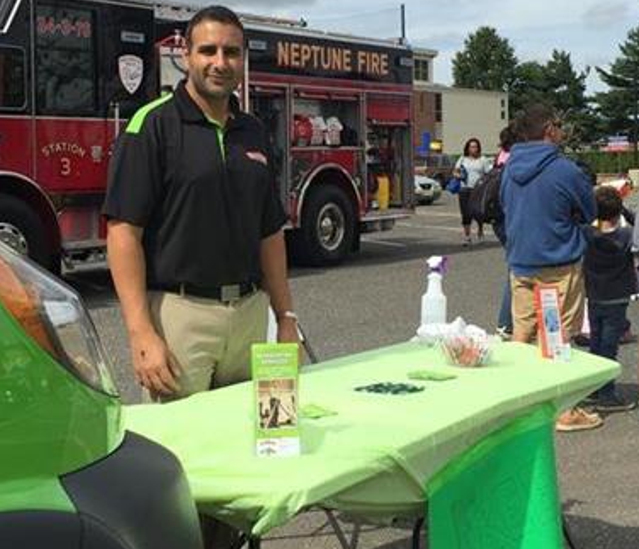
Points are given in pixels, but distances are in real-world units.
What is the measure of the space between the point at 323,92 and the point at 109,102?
3369mm

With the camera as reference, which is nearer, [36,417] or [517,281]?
[36,417]

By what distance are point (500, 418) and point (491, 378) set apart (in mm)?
343

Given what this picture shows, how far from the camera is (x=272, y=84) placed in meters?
12.9

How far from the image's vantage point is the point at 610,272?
6423 millimetres

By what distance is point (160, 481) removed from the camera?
193cm

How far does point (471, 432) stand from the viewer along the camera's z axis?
9.46ft

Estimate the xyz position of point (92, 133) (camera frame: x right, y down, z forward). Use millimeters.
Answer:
(-2276, -1418, 11091)

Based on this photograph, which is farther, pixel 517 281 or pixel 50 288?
pixel 517 281

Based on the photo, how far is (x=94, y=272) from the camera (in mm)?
13705

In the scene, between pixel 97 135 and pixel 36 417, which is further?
pixel 97 135

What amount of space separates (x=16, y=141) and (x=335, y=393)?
7917mm

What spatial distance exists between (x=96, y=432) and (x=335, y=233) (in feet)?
40.5

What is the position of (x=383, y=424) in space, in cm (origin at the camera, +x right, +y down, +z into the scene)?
(16, 37, 278)

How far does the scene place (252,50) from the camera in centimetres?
1259

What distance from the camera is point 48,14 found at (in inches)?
422

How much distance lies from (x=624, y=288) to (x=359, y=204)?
813 centimetres

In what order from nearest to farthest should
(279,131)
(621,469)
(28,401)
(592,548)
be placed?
1. (28,401)
2. (592,548)
3. (621,469)
4. (279,131)

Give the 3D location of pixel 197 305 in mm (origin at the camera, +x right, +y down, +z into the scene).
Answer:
(-372, 92, 3423)

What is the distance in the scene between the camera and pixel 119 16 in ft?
37.1

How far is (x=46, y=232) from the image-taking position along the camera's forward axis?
10.7m

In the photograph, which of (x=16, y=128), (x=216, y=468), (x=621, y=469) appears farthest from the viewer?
(x=16, y=128)

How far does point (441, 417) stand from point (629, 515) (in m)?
2.15
